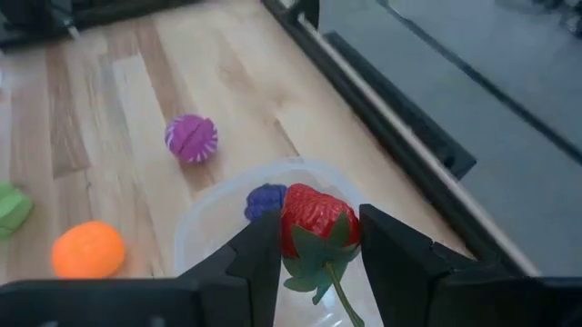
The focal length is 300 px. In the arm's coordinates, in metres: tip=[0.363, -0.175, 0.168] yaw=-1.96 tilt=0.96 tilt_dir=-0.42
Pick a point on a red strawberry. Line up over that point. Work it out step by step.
Red strawberry: at (315, 221)
Spot straight below the gripper: (320, 215)
Offset right in the image ≈ -0.003 m
Offset up in the image ≈ -0.007 m
Image right, in the arm's axes = (cos(yaw), sin(yaw)) = (cos(-1.96), sin(-1.96)) = (-0.379, -0.925)
Image up, in the arm's axes = (-sin(yaw), cos(yaw)) = (0.925, -0.379)
Move = offset right · image right + offset up · image up = -0.003 · (-0.379, -0.925) + (-0.007) · (0.925, -0.379) = (-0.005, 0.005) m
New position = tip + move = (0.363, -0.175) + (-0.005, 0.005) = (0.358, -0.170) m
Distance to move = √((-0.005)² + 0.005²) = 0.007 m
Lined up before the move (within 0.02 m)? 0.007 < 0.02, so yes
